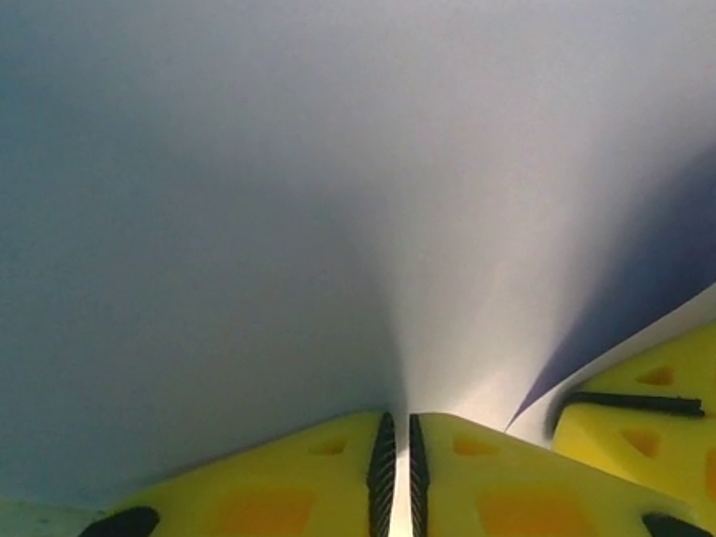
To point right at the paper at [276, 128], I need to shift 1.3 centimetres left and 4.9 centimetres up.
